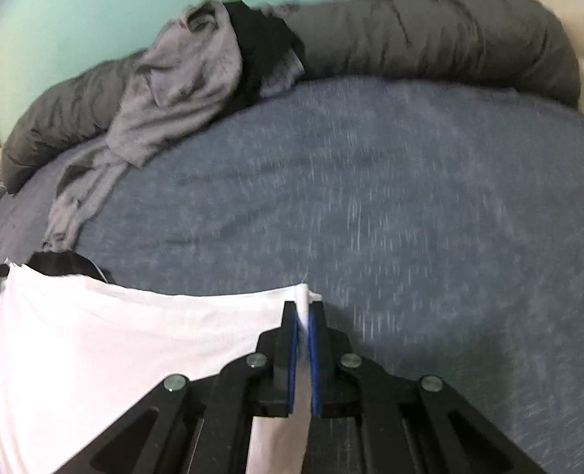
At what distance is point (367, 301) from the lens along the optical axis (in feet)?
0.514

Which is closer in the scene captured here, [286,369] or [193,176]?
[286,369]

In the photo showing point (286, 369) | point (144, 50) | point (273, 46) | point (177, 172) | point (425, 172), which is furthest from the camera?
point (144, 50)

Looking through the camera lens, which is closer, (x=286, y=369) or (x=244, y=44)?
(x=286, y=369)

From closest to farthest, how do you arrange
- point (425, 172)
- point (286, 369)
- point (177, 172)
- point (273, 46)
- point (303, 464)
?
point (286, 369) → point (303, 464) → point (425, 172) → point (177, 172) → point (273, 46)

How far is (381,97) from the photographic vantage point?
0.352m

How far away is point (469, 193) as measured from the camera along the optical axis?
7.89 inches

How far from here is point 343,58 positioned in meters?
0.377

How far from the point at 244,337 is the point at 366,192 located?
15.8 centimetres

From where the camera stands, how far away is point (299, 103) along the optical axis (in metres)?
0.374

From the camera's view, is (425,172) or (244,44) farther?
(244,44)

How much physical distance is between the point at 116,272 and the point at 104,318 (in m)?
0.072

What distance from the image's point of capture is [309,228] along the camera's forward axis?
0.204m

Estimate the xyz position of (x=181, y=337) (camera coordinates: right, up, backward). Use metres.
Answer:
(-0.065, -0.058, -0.136)

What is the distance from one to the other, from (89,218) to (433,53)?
1.972 ft

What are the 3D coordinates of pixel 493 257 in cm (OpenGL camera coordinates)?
(15.2, -1.4, -15.5)

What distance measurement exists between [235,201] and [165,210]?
83 mm

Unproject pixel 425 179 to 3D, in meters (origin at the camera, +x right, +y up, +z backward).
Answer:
(0.125, 0.055, -0.221)

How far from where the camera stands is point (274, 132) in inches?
12.57

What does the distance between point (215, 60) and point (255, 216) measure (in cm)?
34.5

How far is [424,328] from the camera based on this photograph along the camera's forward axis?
0.448ft

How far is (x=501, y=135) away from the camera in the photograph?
250 mm

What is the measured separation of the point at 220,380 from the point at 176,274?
153mm
